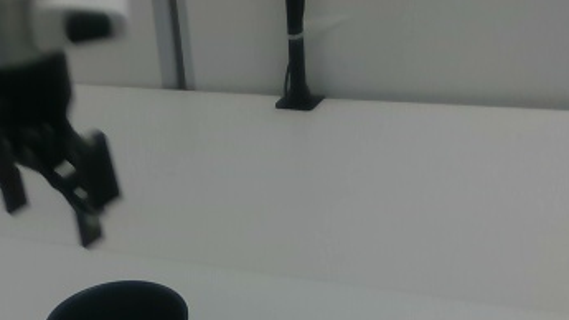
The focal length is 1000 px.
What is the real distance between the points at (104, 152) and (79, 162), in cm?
2.2
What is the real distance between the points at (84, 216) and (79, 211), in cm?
1.1
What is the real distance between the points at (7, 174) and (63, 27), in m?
0.18
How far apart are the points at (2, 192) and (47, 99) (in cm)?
13.5
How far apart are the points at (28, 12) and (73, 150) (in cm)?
10.6
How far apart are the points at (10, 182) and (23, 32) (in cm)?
18.1
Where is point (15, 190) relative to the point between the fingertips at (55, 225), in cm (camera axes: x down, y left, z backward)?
-3.0, 3.5, -1.1
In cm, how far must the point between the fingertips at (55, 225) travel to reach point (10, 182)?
5.3
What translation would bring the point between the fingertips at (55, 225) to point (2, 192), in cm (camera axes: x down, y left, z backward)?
-2.8, 4.5, -0.4
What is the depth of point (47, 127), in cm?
74.8
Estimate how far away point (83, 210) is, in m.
0.78
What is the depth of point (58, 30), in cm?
69.4
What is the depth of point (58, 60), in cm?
72.8
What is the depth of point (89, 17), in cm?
69.2
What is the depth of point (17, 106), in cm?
72.7
